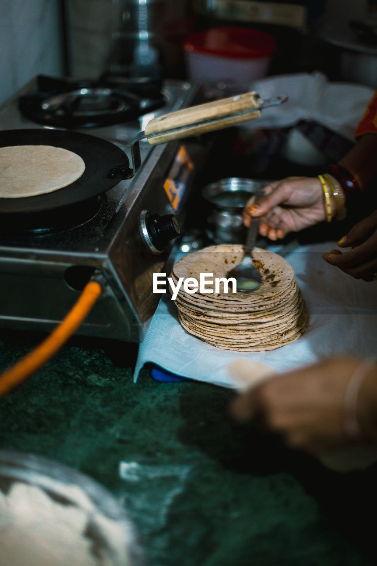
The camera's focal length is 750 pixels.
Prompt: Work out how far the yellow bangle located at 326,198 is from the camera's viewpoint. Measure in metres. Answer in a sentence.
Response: The camera is 1.015 metres from the yellow bangle located at 326,198.

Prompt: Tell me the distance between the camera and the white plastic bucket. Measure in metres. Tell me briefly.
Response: Looks like 1.324 metres.

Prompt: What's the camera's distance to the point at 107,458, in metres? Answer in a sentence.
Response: I'd say 0.760 metres.

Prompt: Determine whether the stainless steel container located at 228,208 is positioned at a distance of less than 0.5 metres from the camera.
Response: No.

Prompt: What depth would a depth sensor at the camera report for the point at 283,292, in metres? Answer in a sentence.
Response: The depth is 0.848 metres.

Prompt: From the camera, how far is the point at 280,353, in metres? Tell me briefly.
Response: 0.855 metres or so.

